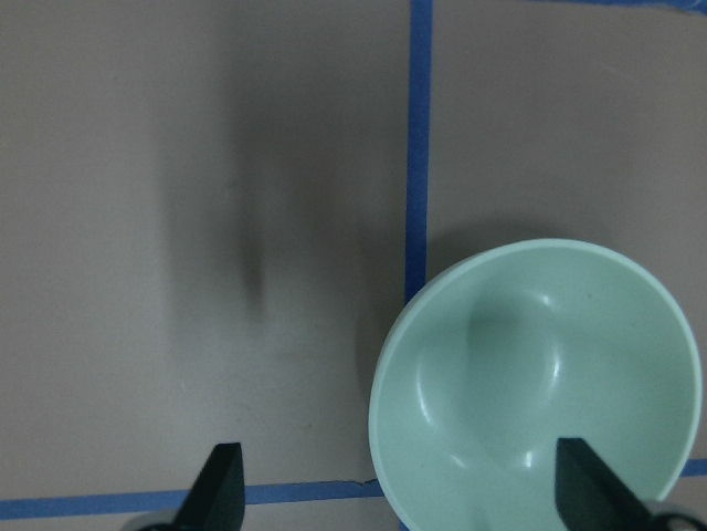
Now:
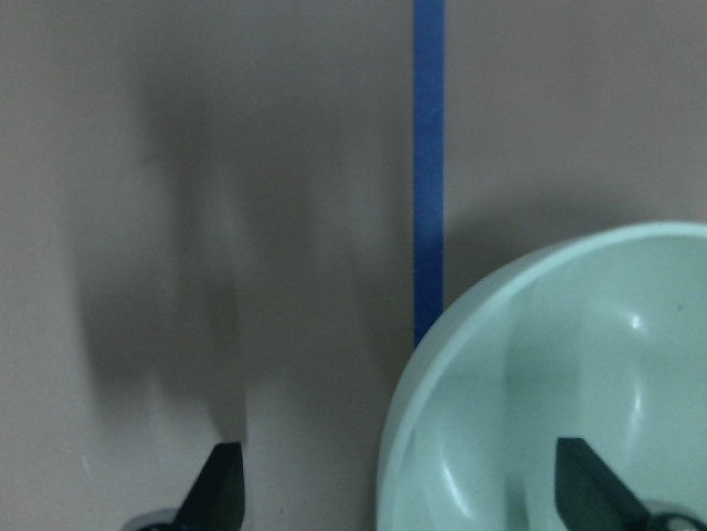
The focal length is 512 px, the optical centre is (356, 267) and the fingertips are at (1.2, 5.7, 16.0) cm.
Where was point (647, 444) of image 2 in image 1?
[565, 391]
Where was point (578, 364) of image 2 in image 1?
[516, 331]
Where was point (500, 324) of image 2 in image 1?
[460, 295]
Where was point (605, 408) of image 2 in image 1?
[535, 364]
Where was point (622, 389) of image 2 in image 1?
[547, 351]
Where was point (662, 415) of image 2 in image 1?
[575, 372]
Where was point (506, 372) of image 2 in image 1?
[465, 331]
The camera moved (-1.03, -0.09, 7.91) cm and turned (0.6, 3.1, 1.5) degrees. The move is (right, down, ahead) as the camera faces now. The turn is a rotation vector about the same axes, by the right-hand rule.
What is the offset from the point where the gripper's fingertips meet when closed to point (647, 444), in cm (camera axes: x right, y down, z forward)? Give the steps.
In image 1: (565, 391)
Lens distortion: small
With the camera's turn undone = (565, 391) rotated by (-0.6, -3.1, -1.5) degrees = (537, 389)
Shift in x = 537 - 647 = -110 px
Pixels from centre = 537 - 356 = 181 px
Depth = (focal length * move right - pixels from centre * move ahead) / shift = (512 * (-1.03) - 181 * 7.91) / (-110) = (-527.36 - 1431.71) / (-110) = -1959.07 / (-110) = 17.8 cm
Right of the camera = (x - centre x) * depth / focal length = (647 - 356) * 17.8 / 512 = 10.1 cm
Down from the camera = (y - centre y) * depth / focal length = (444 - 267) * 17.8 / 512 = 6.2 cm
Offset = (right, down, depth) - fingertips = (10.1, 6.2, 17.8) - (1.2, 5.7, 16.0) = (8.9, 0.5, 1.8) cm
Would closing now pinch that exact spot? no
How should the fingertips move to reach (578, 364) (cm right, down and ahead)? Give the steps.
In image 1: (516, 331)
Lens distortion: small
With the camera's turn undone = (516, 331) rotated by (-0.6, -3.1, -1.5) degrees = (488, 332)
Shift in x = 488 - 578 = -90 px
Pixels from centre = 488 - 356 = 132 px
Depth = (focal length * move right - pixels from centre * move ahead) / shift = (512 * (-1.03) - 132 * 7.91) / (-90) = (-527.36 - 1044.12) / (-90) = -1571.48 / (-90) = 17.5 cm
Right of the camera = (x - centre x) * depth / focal length = (578 - 356) * 17.5 / 512 = 7.6 cm
Down from the camera = (y - centre y) * depth / focal length = (364 - 267) * 17.5 / 512 = 3.3 cm
Offset = (right, down, depth) - fingertips = (7.6, 3.3, 17.5) - (1.2, 5.7, 16.0) = (6.4, -2.4, 1.5) cm
Would closing now pinch that exact spot? no
